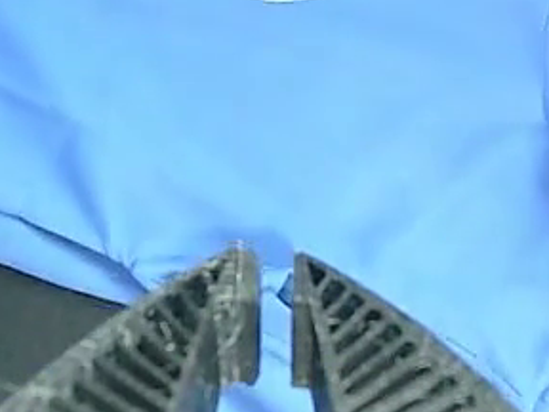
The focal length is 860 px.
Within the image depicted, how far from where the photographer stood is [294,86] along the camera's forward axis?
27.7 centimetres

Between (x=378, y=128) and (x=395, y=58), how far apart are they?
2.4 centimetres

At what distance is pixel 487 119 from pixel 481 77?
1.4 cm

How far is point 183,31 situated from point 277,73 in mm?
33

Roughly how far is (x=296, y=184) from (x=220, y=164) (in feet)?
0.084

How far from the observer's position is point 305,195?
0.924 feet

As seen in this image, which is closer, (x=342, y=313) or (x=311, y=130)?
(x=342, y=313)

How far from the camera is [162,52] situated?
0.901 feet

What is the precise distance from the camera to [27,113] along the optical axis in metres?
0.275

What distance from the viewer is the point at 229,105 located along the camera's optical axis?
0.278m

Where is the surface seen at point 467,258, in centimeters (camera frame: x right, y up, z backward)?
(6.4, -1.7, -28.4)

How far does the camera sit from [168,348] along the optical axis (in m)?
0.111

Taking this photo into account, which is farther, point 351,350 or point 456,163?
point 456,163

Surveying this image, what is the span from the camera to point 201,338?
0.112 metres

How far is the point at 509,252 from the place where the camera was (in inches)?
11.15

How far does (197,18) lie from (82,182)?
0.064 metres

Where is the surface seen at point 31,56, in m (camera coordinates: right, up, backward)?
(-0.076, 0.047, -0.272)

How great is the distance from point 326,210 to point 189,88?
0.196 feet

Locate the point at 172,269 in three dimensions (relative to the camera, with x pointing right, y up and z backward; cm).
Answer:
(-3.3, -2.1, -28.3)

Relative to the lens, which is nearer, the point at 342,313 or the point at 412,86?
the point at 342,313

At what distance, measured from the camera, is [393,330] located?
0.365 ft
